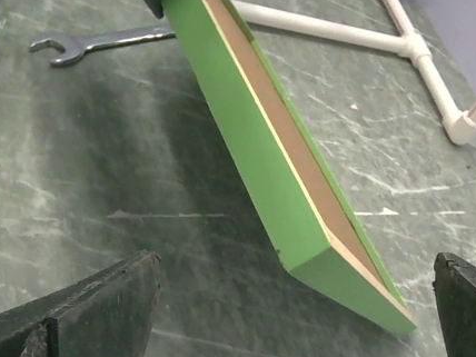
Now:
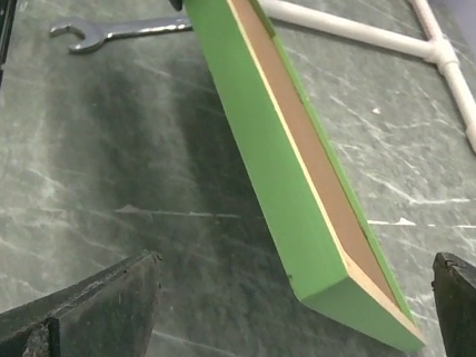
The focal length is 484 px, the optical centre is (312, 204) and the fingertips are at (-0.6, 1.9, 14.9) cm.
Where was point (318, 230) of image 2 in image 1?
[306, 217]
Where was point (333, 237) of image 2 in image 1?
[320, 223]
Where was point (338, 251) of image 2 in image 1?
[325, 234]
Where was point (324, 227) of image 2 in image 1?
[311, 215]
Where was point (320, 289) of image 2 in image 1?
[307, 260]
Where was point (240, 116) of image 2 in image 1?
[225, 114]
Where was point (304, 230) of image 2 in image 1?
[292, 216]
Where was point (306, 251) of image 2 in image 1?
[294, 230]
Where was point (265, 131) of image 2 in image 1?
[250, 128]
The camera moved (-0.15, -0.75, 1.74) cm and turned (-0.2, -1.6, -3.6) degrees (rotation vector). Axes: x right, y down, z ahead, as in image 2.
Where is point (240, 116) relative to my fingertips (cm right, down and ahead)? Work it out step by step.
In image 1: (225, 114)
Lens distortion: small
Corrected for the turn = (225, 114) rotated by (0.2, 1.6, 3.6) degrees = (245, 108)
Shift in y = 108 - 116 = -8 px, too small to triangulate
Depth by eye ~ 19.3 cm
Right of the camera = (x - centre x) * depth / focal length = (240 - 312) * 19.3 / 484 = -2.9 cm
Down from the camera = (y - centre y) * depth / focal length = (116 - 204) * 19.3 / 484 = -3.5 cm
Offset = (right, down, depth) - fingertips = (-2.9, -3.5, 19.3) - (-0.6, 1.9, 14.9) = (-2.3, -5.4, 4.4) cm
Between the fingers? no
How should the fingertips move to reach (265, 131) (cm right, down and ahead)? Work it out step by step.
In image 1: (250, 128)
Lens distortion: small
Corrected for the turn = (250, 128) rotated by (0.2, 1.6, 3.6) degrees = (269, 123)
Shift in y = 123 - 131 = -8 px, too small to triangulate
Depth by eye ~ 18.4 cm
Right of the camera = (x - centre x) * depth / focal length = (265 - 312) * 18.4 / 484 = -1.8 cm
Down from the camera = (y - centre y) * depth / focal length = (131 - 204) * 18.4 / 484 = -2.8 cm
Offset = (right, down, depth) - fingertips = (-1.8, -2.8, 18.4) - (-0.6, 1.9, 14.9) = (-1.2, -4.7, 3.5) cm
Between the fingers? no
